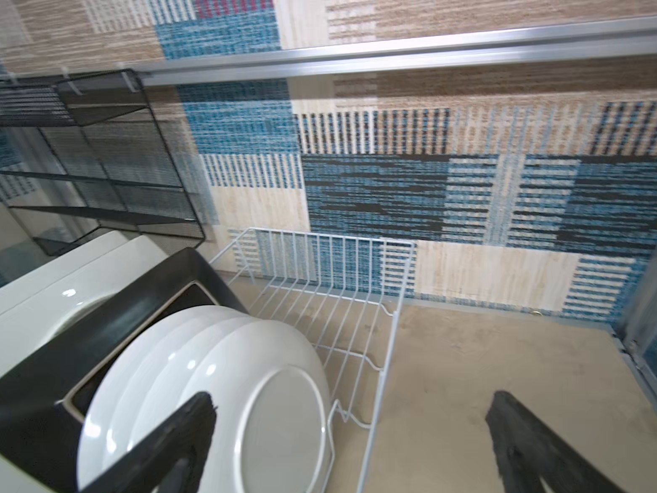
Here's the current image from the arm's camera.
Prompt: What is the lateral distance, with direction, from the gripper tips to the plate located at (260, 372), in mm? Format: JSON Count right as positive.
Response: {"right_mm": -77}

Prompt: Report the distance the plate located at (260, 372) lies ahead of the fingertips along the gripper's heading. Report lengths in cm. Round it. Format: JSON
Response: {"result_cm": 11}

